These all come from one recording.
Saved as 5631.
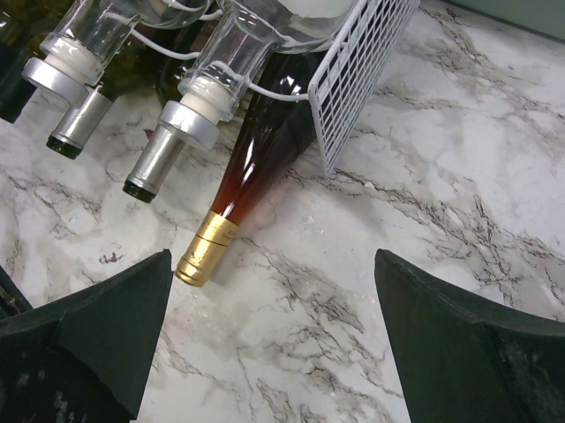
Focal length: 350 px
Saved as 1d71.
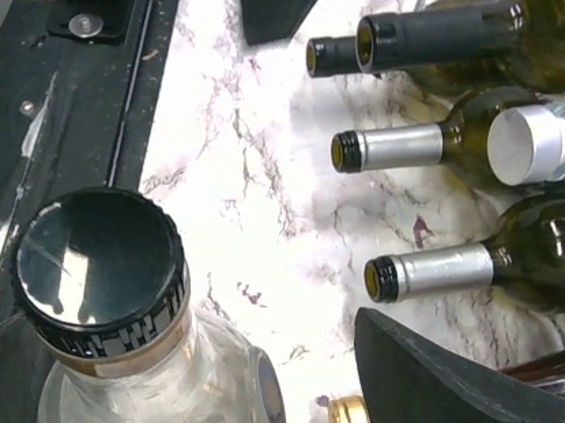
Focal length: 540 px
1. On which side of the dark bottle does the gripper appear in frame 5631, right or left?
right
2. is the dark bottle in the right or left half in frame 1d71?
right
